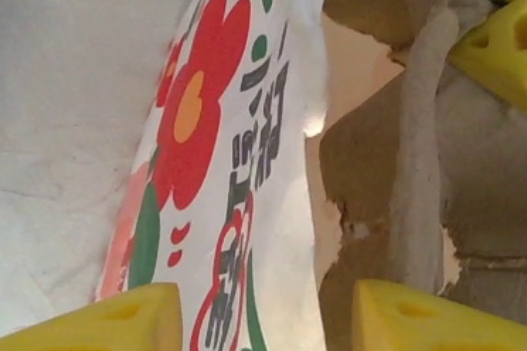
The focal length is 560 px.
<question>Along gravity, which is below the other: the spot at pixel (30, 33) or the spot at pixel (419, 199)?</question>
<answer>The spot at pixel (30, 33)</answer>
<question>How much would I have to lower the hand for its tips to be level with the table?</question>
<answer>Approx. 0.249 m</answer>
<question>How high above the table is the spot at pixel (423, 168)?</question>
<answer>Approx. 0.256 m</answer>
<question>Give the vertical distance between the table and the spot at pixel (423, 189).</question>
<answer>Approx. 0.257 m</answer>
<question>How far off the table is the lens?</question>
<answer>Approx. 0.339 m</answer>
